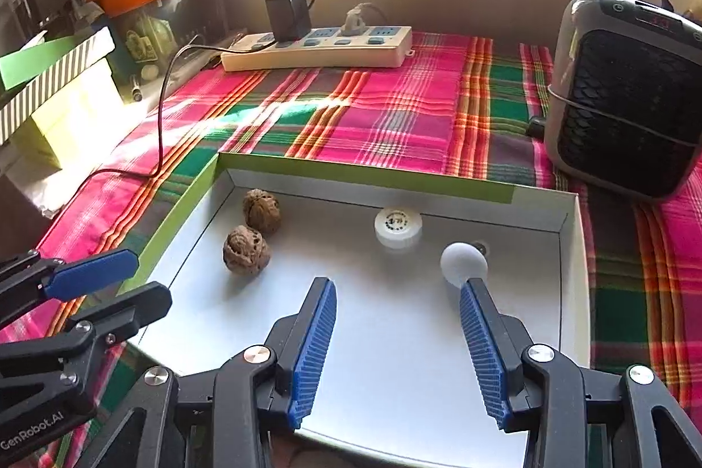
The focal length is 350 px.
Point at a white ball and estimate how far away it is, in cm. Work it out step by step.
Location: (461, 263)
Edges: (442, 270), (483, 256)
Size in the image = sqrt((483 - 442)**2 + (270 - 256)**2) = 43 px
True size ~ 2.2 cm
Distance = focal length * true size / size in the image = 350 * 2.2 / 43 = 17.9 cm
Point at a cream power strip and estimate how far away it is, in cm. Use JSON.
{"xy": [376, 46], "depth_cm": 35.9}
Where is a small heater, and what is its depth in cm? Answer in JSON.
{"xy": [635, 90], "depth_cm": 16.4}
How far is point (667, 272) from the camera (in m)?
0.172
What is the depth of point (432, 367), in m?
0.156
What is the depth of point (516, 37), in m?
0.446
